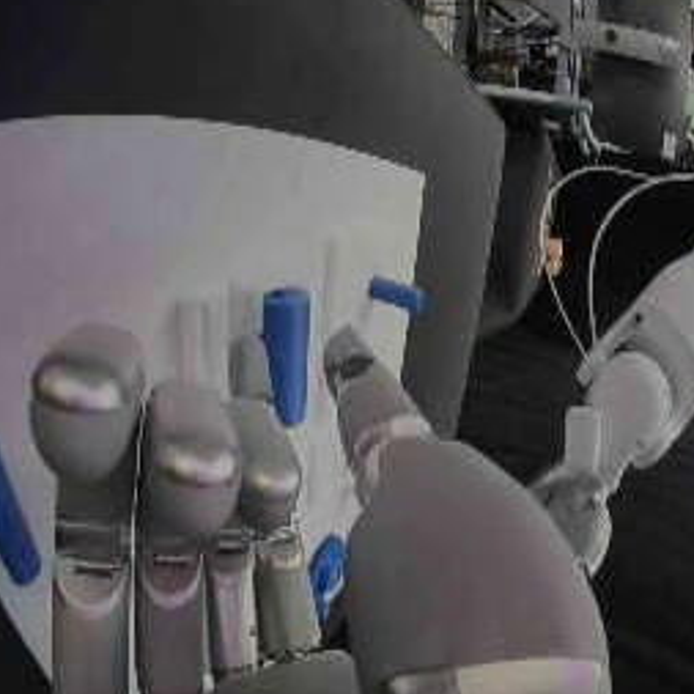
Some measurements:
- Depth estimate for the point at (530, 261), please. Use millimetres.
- 1430 millimetres or so.
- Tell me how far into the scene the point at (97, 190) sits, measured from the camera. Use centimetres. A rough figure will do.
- 11 centimetres.
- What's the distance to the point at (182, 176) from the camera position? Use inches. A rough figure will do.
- 6 inches from the camera.
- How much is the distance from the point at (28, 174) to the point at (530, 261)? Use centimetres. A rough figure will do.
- I get 160 centimetres.
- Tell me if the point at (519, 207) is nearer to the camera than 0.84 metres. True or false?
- false
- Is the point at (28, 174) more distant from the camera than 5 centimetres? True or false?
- true
